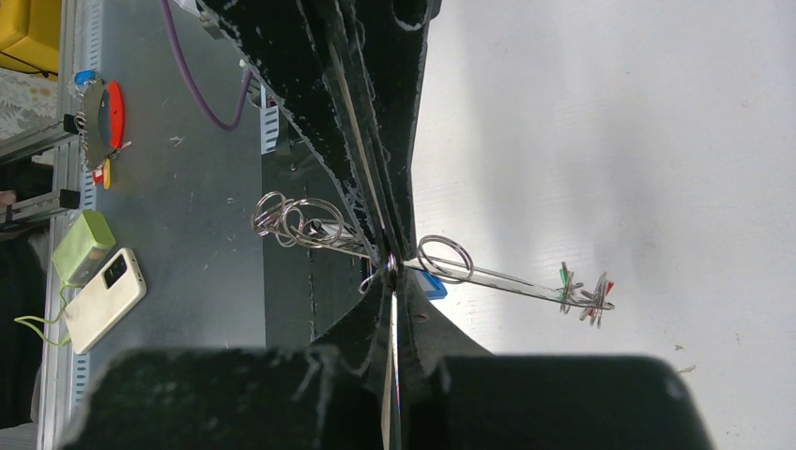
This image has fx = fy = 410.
depth to the green box at [83, 246]	57.3 centimeters
est. length of the green box at [83, 246]	11.0 centimeters
the phone at [103, 300] / the green box at [83, 246] distance	8.4 centimeters
